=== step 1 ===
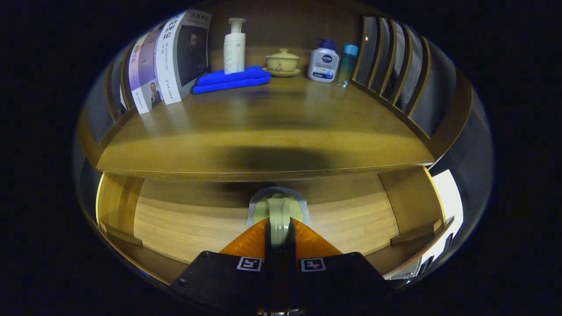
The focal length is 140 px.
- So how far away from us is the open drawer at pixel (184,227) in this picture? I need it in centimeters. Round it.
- 16 cm
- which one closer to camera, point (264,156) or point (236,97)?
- point (264,156)
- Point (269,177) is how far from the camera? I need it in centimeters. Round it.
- 10 cm
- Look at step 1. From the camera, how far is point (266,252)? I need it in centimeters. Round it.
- 8 cm
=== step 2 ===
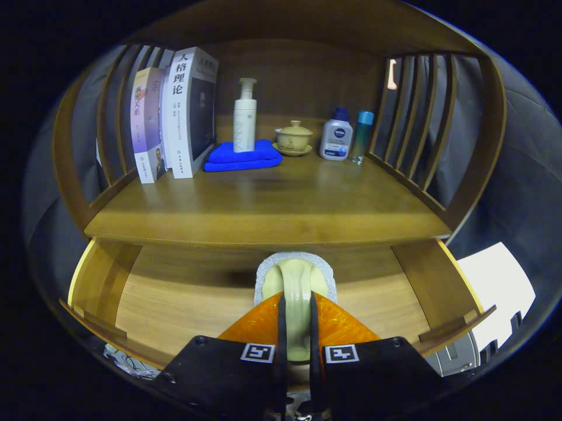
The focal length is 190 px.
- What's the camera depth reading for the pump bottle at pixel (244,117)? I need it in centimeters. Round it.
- 32 cm
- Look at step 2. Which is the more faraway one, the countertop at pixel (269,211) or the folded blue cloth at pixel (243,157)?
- the folded blue cloth
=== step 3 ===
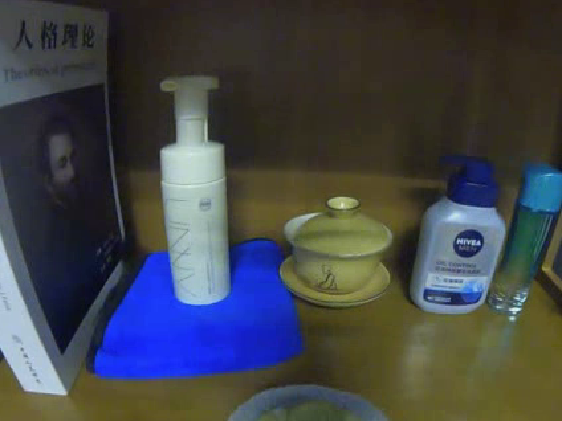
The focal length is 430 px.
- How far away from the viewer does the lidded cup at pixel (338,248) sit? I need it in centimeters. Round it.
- 30 cm
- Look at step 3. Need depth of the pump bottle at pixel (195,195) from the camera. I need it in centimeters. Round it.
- 28 cm
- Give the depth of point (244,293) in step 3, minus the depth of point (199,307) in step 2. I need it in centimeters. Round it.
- 9 cm
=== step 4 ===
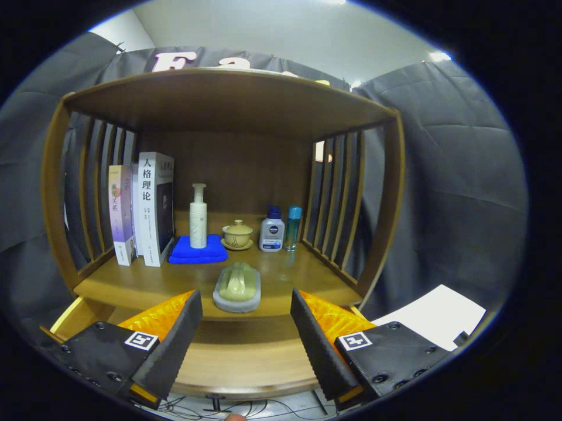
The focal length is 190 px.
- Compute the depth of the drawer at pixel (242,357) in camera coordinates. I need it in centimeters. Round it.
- 24 cm
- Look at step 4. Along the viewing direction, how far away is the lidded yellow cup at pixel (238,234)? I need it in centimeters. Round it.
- 46 cm
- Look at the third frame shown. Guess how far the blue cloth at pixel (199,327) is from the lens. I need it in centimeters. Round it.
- 26 cm
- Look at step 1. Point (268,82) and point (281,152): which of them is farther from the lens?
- point (268,82)
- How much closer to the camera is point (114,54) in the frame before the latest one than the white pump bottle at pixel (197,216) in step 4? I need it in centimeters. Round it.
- 9 cm
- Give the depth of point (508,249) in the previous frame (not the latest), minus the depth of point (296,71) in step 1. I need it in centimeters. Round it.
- 5 cm
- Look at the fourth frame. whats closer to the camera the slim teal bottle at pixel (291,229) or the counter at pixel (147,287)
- the counter
